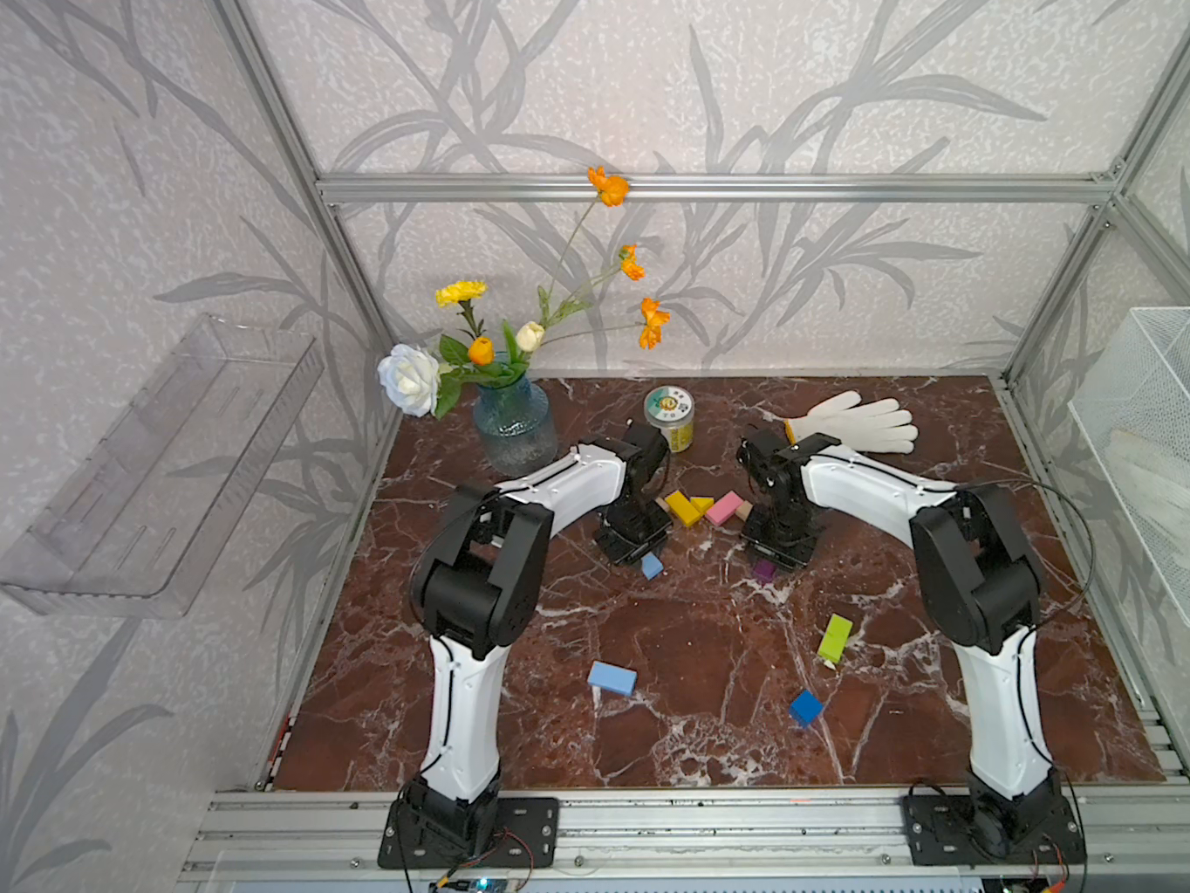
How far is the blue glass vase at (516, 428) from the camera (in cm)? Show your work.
Actual span: about 11.2 cm
Opposite edges: (481, 436), (551, 419)
Span in pixels = sqrt((551 - 481)^2 + (436 - 419)^2) = 72 px
Focal length: about 640 px
Distance = focal length * actual span / span in pixels = 640 * 11.2 / 72 = 99.6 cm
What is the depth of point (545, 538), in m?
0.555
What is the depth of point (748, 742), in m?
0.819
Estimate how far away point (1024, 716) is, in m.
0.608
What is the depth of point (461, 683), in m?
0.581
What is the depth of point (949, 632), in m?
0.583
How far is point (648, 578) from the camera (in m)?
0.961
